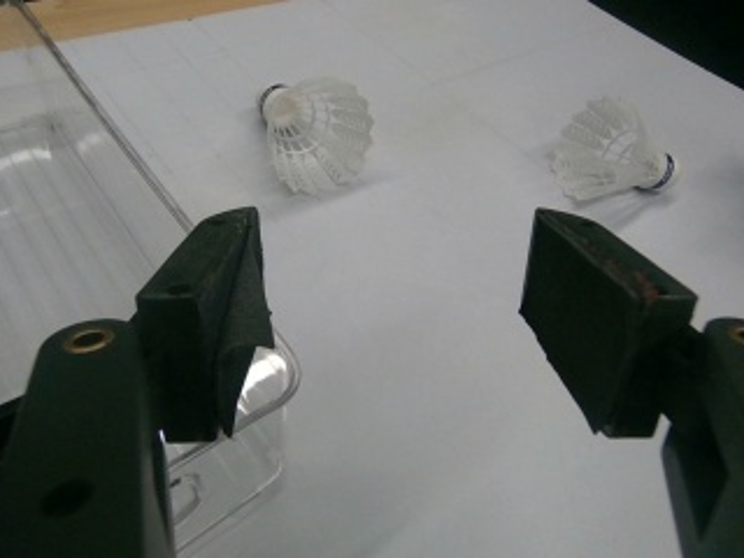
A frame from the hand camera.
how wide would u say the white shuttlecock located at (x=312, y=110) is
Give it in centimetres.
I'd put it at 6.1 centimetres.
